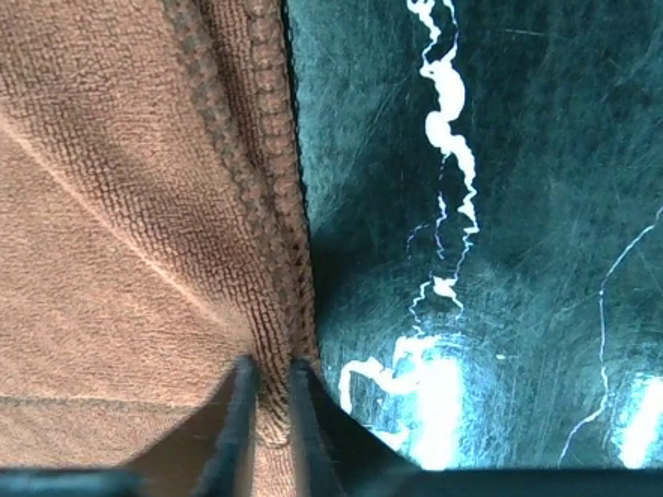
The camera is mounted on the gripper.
Which is more close to camera, the point at column 62, row 350 or the point at column 358, row 24? Answer in a sentence.
In the comparison between the point at column 62, row 350 and the point at column 358, row 24, the closer to the camera is the point at column 358, row 24.
Camera distance of the point at column 639, row 24? Answer in a sentence.
From where the picture was taken, the point at column 639, row 24 is about 10.3 cm away.
So how far away from us is the point at column 39, row 39 in this picture? Answer in a sentence.
Measured from the camera, the point at column 39, row 39 is 11.4 cm away.
Looking at this photo, what's the depth of the point at column 644, row 322? Answer in a sentence.
The z-distance from the camera to the point at column 644, row 322 is 13.2 cm.
